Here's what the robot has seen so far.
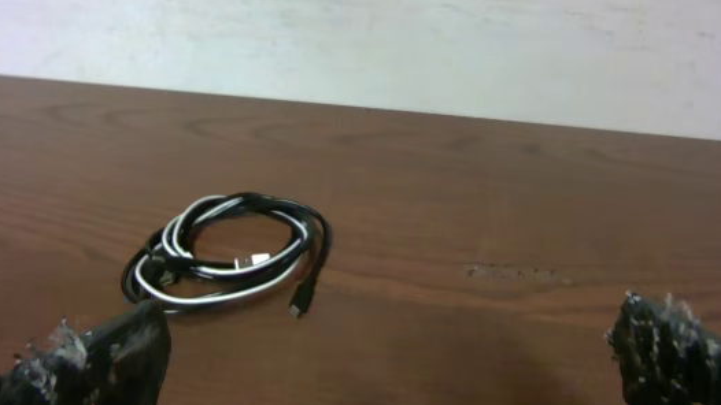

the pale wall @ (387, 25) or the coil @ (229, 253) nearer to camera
The coil.
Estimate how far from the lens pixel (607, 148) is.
About 20.6in.
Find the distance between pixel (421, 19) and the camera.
About 21.3in.
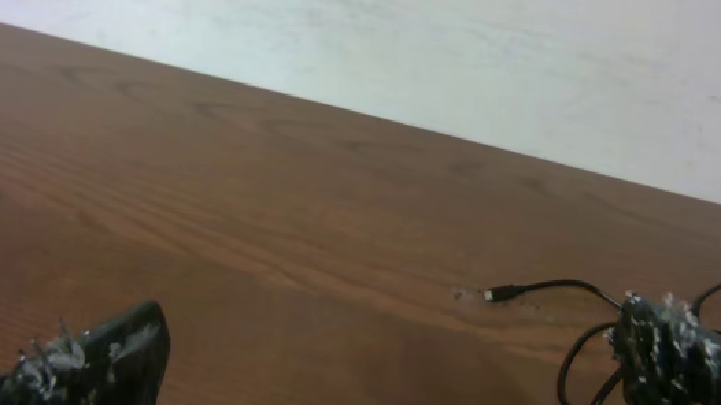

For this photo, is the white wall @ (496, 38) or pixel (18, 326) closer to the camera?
Pixel (18, 326).
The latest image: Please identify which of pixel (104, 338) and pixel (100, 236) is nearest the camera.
Pixel (104, 338).
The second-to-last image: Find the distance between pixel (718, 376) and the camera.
About 2.5in.
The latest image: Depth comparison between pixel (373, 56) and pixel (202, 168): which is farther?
Pixel (373, 56).
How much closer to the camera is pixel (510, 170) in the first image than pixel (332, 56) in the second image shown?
4.7in.
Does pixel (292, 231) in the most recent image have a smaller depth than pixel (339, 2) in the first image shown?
Yes.
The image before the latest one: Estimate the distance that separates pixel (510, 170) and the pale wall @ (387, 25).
About 9.5in.
